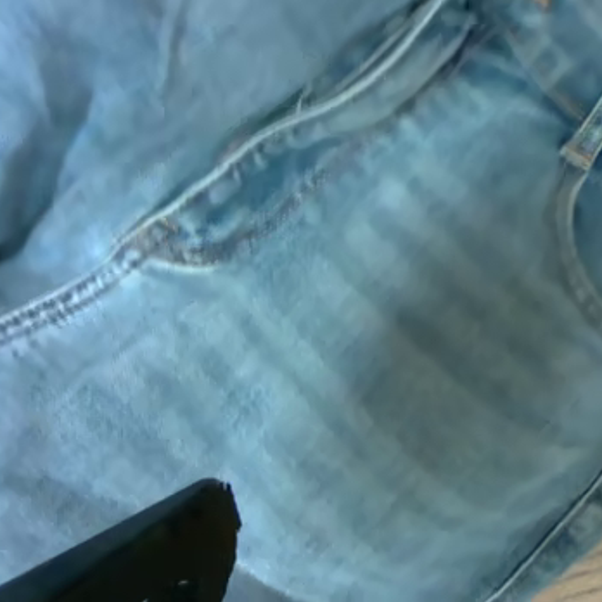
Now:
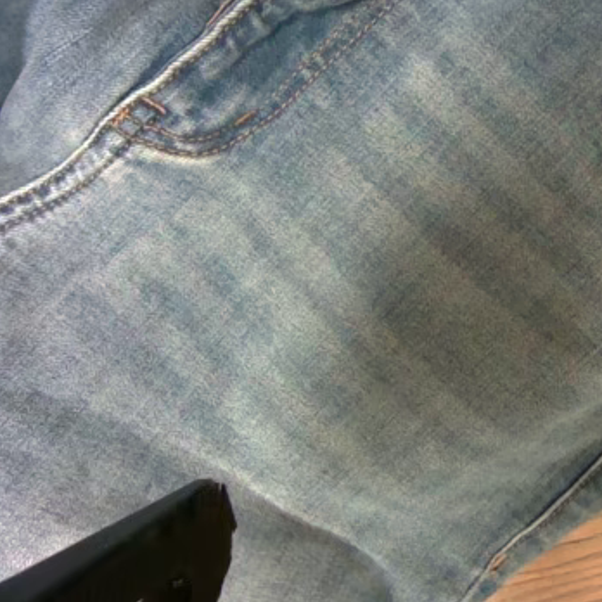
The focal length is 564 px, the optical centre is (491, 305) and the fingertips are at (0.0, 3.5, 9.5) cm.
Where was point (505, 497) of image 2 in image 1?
[474, 565]
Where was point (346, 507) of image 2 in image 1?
[327, 579]
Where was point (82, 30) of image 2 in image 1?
[114, 168]
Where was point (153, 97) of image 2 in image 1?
[168, 220]
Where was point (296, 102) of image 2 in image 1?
[288, 219]
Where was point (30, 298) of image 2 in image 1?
[47, 391]
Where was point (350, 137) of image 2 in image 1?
[334, 246]
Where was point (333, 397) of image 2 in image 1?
[316, 474]
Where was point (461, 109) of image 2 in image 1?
[428, 222]
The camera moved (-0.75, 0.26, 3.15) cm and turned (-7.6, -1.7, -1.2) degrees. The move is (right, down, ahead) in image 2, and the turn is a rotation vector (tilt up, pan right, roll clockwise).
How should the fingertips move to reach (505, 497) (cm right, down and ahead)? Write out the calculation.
Match in image 1: (474, 565)
Lens distortion: small
Corrected for the turn = (474, 565) rotated by (7.6, 1.7, 1.2) degrees = (487, 479)
Parallax in x = 487 − 505 = -18 px
Pixels from centre = 487 − 491 = -4 px
Depth = (focal length × move right − pixels from centre × move ahead) / parallax = (564 × (-0.75) − (-4) × 3.15) / (-18) = (-423 − (-12.6)) / (-18) = -410.4 / (-18) = 22.8 cm
Right of the camera = (x − centre x) × depth / focal length = (505 − 491) × 22.8 / 564 = 0.6 cm
Down from the camera = (y − centre y) × depth / focal length = (497 − 305) × 22.8 / 564 = 7.8 cm
Offset = (right, down, depth) − fingertips = (0.6, 7.8, 22.8) − (0.0, 3.5, 9.5) = (0.6, 4.3, 13.3) cm
If I closed now, would that point be between the fingertips? no
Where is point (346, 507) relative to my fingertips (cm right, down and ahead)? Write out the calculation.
Match in image 1: (327, 579)
Lens distortion: small
Corrected for the turn = (327, 579) rotated by (7.6, 1.7, 1.2) degrees = (348, 487)
Parallax in y = 487 − 507 = -20 px
Pixels from centre = 487 − 305 = 182 px
Depth = (focal length × move down − pixels from centre × move ahead) / parallax = (564 × 0.26 − 182 × 3.15) / (-20) = (146.64 − 573.3) / (-20) = -426.66 / (-20) = 21.3 cm
Right of the camera = (x − centre x) × depth / focal length = (346 − 491) × 21.3 / 564 = -5.5 cm
Down from the camera = (y − centre y) × depth / focal length = (507 − 305) × 21.3 / 564 = 7.6 cm
Offset = (right, down, depth) − fingertips = (-5.5, 7.6, 21.3) − (0.0, 3.5, 9.5) = (-5.5, 4.1, 11.8) cm
If I closed now, would that point be between the fingertips? no
